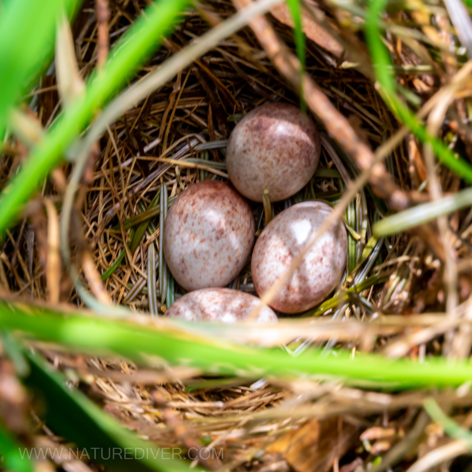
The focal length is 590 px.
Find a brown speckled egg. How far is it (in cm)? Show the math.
Pixel: (313, 262)
Edges: (281, 310), (318, 202)
Apparent size = sqrt((318 - 281)**2 + (310 - 202)**2) = 114 px
True size ~ 1.9 cm
Distance = focal length * true size / apparent size = 590 * 1.9 / 114 = 9.8 cm
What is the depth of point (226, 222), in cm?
10.5
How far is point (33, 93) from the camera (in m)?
0.09
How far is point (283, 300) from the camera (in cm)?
10.1
